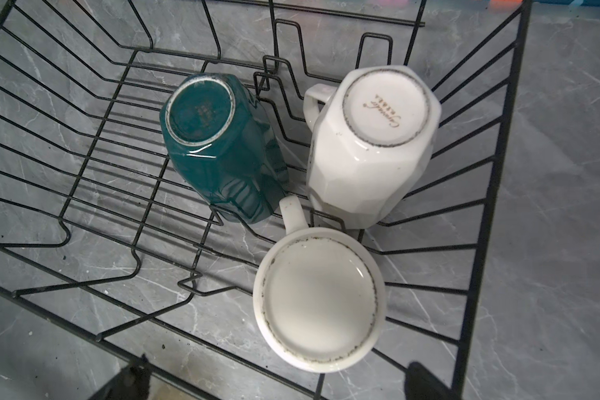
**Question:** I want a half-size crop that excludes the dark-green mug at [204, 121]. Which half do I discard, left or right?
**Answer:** Left

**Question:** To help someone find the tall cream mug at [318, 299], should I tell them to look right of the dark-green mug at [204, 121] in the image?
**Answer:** Yes

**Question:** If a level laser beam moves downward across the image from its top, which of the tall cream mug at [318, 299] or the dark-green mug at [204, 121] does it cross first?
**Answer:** The dark-green mug

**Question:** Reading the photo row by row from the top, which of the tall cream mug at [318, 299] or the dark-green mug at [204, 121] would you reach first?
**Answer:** The dark-green mug

